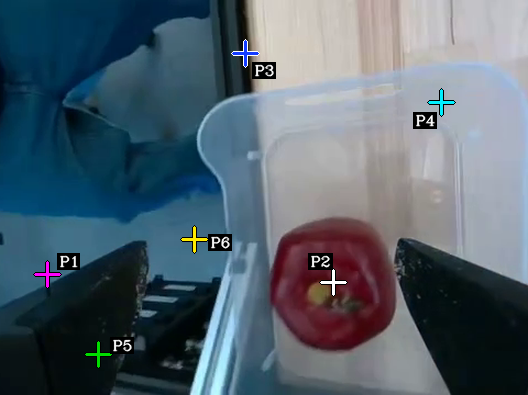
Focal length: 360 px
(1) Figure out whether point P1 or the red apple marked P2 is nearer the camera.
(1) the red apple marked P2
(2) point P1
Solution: (1) the red apple marked P2
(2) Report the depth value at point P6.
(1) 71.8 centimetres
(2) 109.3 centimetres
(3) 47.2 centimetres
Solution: (2) 109.3 centimetres
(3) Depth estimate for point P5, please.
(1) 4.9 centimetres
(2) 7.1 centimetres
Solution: (2) 7.1 centimetres
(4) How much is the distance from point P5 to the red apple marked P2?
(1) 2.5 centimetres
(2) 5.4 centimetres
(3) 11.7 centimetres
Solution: (3) 11.7 centimetres
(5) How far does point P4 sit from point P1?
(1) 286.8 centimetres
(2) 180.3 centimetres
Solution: (2) 180.3 centimetres
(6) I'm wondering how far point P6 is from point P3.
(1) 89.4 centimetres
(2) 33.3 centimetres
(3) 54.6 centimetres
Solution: (1) 89.4 centimetres
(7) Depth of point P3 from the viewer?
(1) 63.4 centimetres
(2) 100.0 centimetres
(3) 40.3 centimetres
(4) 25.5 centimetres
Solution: (4) 25.5 centimetres
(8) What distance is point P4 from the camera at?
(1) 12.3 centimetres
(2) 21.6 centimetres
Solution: (2) 21.6 centimetres
